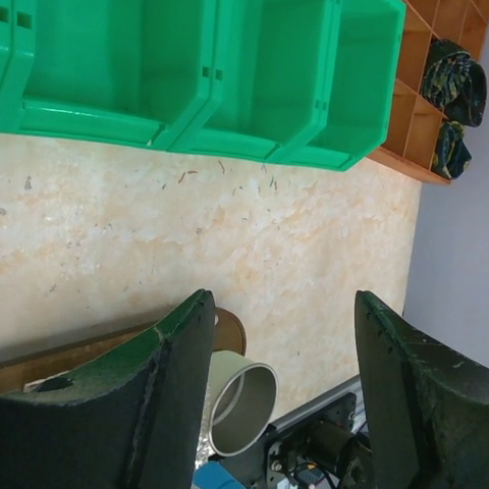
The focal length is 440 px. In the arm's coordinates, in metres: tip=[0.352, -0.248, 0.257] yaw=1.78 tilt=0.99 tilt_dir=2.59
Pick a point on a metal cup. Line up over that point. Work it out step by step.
Metal cup: at (247, 402)
Going straight down, the gripper lands at: (38, 219)
Error right in the image ~ 0.132 m
Error up in the image ~ -0.175 m
Image right, in the arm's axes = (cos(yaw), sin(yaw)) = (cos(1.78), sin(1.78)) = (-0.208, 0.978)
Image up, in the arm's axes = (-sin(yaw), cos(yaw)) = (-0.978, -0.208)
Move = error right * image right + error up * image up = 0.132 * (-0.208, 0.978) + (-0.175) * (-0.978, -0.208) = (0.144, 0.165) m
New position = tip + move = (0.352, -0.248) + (0.144, 0.165) = (0.496, -0.083) m
Length of the move = sqrt(0.144**2 + 0.165**2) = 0.219 m
Lined up before moving (within 0.02 m)? 0.219 >= 0.02, so no
